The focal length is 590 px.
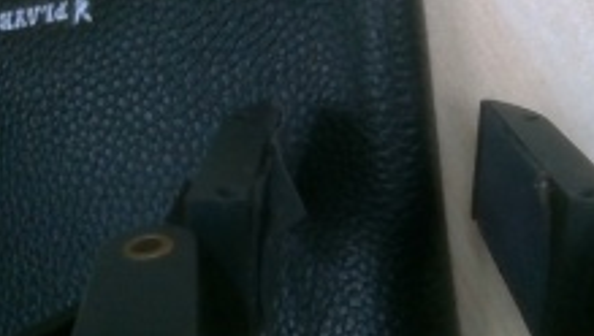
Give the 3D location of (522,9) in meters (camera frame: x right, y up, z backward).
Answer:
(0.045, 0.032, -0.113)

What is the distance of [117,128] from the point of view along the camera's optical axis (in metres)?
0.134

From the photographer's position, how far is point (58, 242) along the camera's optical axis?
0.446 ft

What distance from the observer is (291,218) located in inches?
3.84

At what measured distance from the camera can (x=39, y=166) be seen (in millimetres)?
142

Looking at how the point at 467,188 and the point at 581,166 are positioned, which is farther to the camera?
the point at 467,188

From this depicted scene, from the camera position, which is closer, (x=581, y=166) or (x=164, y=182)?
(x=581, y=166)

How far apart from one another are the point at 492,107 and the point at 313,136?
0.108 ft

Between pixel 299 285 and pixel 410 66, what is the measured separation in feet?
0.159

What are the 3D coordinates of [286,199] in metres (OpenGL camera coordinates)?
(-0.002, -0.005, -0.094)

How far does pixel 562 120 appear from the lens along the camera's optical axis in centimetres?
11.2

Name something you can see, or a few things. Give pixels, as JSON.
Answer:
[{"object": "wallet", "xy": [183, 172]}]

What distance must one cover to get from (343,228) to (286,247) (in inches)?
0.45

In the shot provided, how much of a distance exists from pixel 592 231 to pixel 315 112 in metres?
0.054

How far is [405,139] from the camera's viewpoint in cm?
11.6

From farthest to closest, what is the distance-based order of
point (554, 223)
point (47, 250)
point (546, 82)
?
1. point (47, 250)
2. point (546, 82)
3. point (554, 223)

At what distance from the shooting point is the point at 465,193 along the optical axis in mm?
118

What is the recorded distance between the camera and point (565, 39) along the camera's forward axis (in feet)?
0.364
